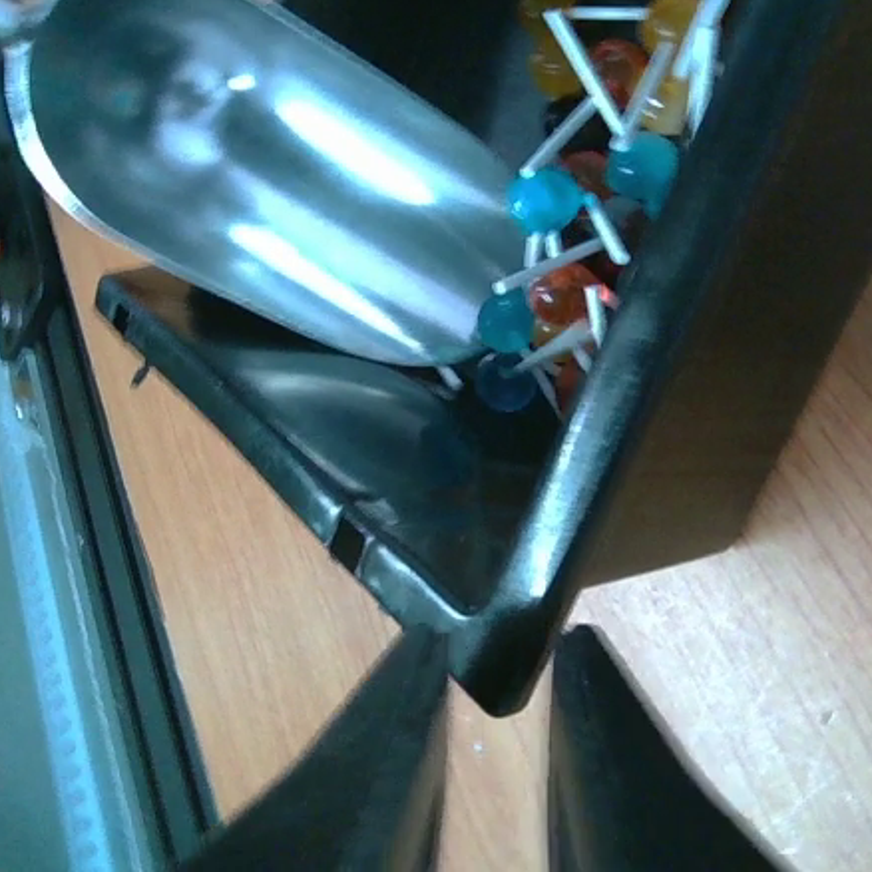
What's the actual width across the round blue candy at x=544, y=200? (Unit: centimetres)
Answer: ~1.5 cm
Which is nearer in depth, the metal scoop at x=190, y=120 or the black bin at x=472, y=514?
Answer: the black bin
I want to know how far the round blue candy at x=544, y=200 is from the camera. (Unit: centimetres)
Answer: ~16.6 cm
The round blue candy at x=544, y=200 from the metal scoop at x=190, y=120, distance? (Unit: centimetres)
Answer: ~7.6 cm
